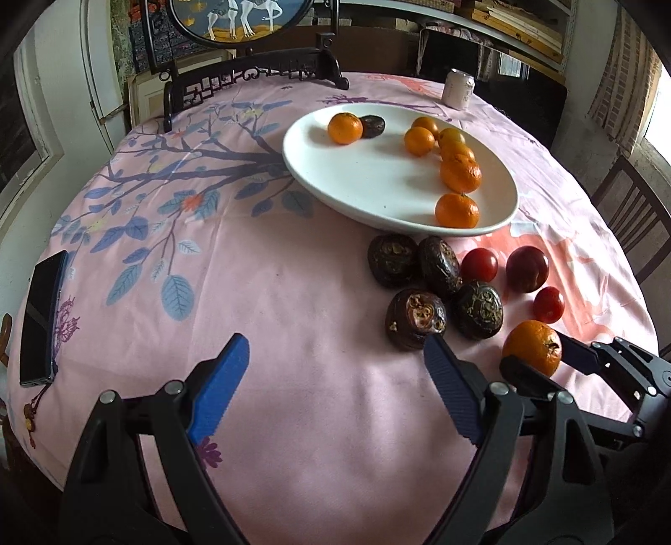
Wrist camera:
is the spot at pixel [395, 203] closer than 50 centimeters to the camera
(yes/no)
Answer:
yes
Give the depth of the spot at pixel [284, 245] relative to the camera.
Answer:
~19.7 centimeters
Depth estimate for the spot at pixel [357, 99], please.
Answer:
~40.7 centimeters
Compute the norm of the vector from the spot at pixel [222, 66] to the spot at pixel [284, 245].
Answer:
~45.7 centimeters
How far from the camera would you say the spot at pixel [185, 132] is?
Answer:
~33.8 centimeters
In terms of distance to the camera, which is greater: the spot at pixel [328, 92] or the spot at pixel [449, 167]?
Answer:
the spot at pixel [328, 92]
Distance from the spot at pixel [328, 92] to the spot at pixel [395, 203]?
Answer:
~35.8 centimeters
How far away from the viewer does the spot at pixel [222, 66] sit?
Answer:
~36.1 centimeters
